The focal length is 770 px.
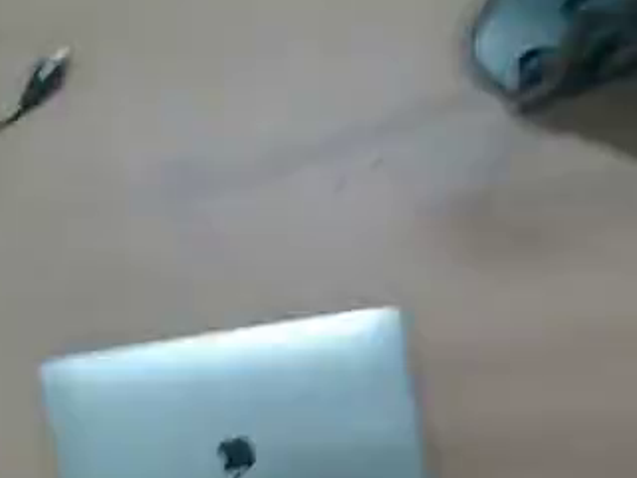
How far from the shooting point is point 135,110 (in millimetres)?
634

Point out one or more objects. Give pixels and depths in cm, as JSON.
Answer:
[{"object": "laptop", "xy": [243, 453], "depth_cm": 62.3}]

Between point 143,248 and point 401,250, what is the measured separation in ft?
0.69

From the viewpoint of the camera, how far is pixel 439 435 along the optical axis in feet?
2.06

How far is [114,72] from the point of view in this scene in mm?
634

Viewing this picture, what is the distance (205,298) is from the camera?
2.079 feet

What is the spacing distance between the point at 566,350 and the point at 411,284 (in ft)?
0.45

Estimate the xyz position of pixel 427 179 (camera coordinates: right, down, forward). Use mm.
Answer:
(88, -47, 625)

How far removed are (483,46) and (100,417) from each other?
428 mm

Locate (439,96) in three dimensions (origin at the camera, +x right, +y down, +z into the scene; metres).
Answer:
(0.096, -0.112, 0.623)

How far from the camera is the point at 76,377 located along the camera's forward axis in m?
0.63

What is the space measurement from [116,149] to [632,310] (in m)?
0.44

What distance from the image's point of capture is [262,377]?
62.2 cm

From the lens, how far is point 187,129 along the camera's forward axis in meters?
0.63

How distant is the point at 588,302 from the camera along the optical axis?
62.0 cm
